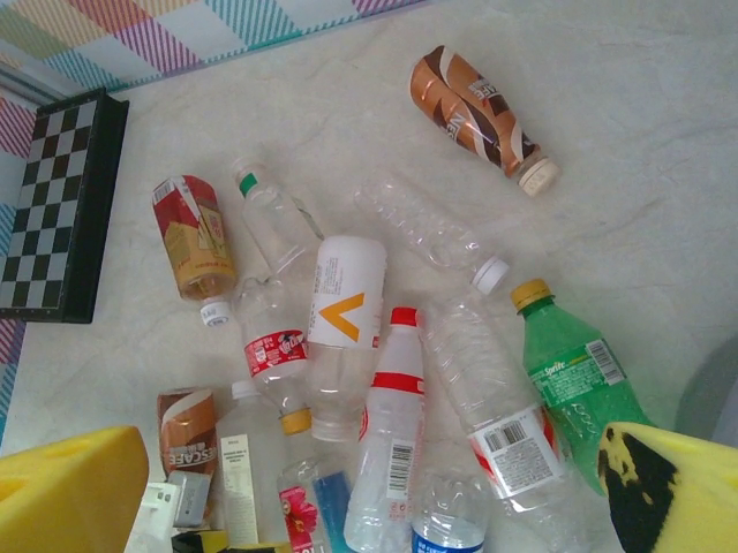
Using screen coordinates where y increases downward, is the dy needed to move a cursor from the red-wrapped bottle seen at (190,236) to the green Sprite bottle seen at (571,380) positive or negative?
positive
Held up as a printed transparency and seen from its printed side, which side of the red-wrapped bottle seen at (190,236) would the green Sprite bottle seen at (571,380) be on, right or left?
right
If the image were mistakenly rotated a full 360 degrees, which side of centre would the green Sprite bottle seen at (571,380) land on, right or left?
right
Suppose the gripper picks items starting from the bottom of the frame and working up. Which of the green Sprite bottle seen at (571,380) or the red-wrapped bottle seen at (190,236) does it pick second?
the red-wrapped bottle
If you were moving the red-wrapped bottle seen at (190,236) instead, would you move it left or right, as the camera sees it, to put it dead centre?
right
